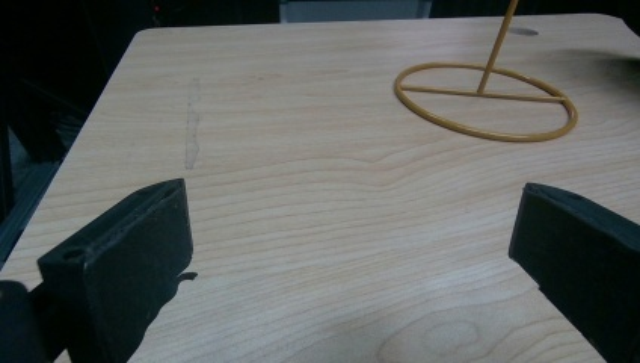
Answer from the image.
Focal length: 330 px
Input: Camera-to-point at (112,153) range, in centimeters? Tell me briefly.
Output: 22.4 cm from the camera.
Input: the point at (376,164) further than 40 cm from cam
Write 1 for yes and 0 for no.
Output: 0
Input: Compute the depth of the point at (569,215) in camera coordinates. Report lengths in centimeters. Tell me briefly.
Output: Roughly 7.2 cm.
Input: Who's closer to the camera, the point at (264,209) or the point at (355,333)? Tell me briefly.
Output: The point at (355,333) is nearer.
